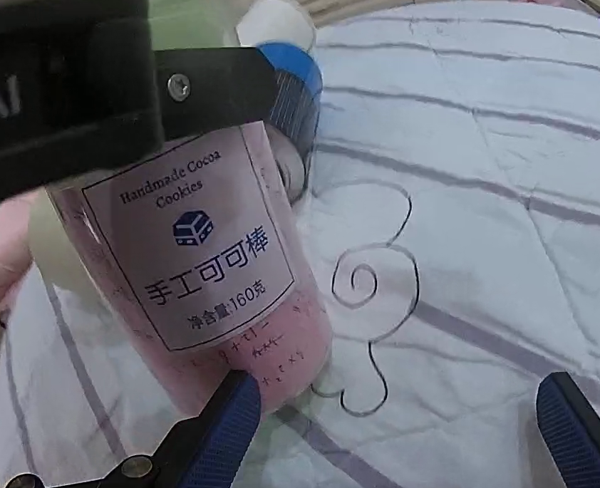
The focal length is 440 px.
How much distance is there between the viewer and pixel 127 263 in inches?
4.04

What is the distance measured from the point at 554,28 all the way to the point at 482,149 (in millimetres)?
167

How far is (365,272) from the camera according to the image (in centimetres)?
17.8

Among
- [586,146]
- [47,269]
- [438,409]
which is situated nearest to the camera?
[438,409]

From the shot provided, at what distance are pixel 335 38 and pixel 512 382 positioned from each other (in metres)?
0.372

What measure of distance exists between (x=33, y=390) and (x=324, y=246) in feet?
0.667

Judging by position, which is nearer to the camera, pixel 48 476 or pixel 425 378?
pixel 425 378

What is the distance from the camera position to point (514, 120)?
8.09 inches

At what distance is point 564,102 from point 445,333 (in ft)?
0.505

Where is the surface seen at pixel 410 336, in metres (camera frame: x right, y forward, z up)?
(0.038, 0.148, -0.032)

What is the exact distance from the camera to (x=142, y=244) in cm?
10.1

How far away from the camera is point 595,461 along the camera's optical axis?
6.3 cm

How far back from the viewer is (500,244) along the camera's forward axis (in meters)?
0.156

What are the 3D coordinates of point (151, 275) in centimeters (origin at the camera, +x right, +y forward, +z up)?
(-3.7, 10.4, -0.7)

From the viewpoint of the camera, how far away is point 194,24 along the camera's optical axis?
94mm

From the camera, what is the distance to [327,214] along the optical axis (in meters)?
0.215

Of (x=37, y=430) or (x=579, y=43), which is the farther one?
(x=579, y=43)

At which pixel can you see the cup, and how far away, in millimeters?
(205, 233), 104 millimeters
